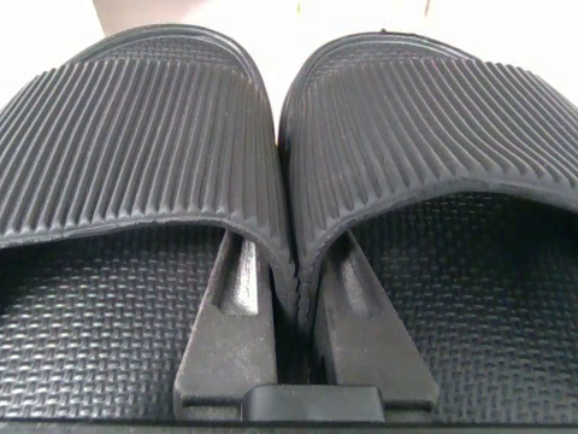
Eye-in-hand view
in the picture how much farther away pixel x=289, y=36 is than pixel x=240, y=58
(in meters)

0.280 metres

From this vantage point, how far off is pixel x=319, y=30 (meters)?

0.433 metres

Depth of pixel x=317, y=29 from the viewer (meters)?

0.433 metres

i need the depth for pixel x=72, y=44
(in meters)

0.344 metres

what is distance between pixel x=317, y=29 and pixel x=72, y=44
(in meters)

0.248 metres

